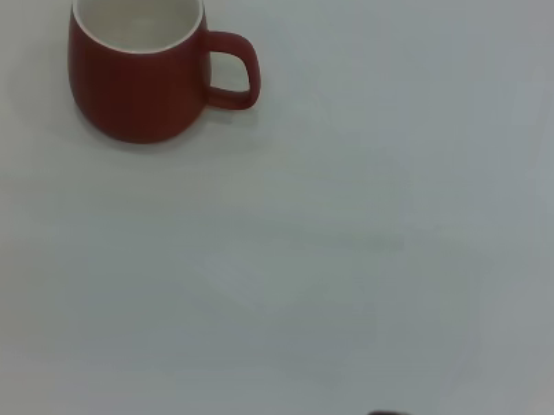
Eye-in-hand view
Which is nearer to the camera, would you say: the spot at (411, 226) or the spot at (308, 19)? The spot at (411, 226)
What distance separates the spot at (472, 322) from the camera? 51.7 cm
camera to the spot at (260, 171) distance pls 56.2 cm
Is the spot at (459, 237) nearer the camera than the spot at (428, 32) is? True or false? True
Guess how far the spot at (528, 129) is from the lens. 60.3 cm
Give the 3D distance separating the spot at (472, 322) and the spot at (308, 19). 26.4 cm
